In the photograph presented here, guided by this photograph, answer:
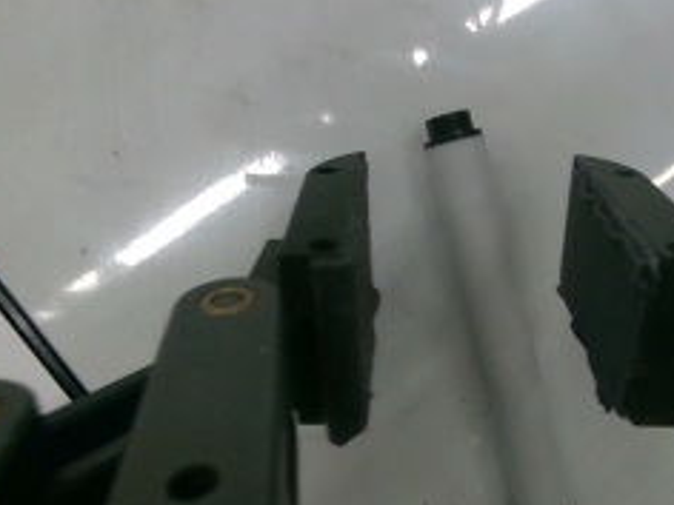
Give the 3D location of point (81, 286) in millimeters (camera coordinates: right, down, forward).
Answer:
(-43, 6, 114)

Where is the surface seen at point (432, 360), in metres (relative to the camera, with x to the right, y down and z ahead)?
(0.018, 0.020, 0.114)

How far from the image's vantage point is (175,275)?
0.372ft

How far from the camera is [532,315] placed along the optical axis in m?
0.113

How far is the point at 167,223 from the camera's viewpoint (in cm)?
11.3

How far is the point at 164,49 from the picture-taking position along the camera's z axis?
0.364 ft

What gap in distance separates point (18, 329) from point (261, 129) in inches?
2.10

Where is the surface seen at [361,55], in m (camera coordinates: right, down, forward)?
(0.005, -0.035, 0.111)

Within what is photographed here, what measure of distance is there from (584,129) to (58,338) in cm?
10.1

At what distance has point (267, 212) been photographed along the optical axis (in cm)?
11.2

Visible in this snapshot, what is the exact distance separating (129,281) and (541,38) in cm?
8.5

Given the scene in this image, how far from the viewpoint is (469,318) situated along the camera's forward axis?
0.109 meters

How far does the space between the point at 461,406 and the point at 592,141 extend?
56 mm

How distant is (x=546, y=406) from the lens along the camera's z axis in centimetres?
11.0

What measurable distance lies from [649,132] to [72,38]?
0.103m

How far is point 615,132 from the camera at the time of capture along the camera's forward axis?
0.111 metres

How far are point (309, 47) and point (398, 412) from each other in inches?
2.66

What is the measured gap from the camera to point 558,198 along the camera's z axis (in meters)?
0.112
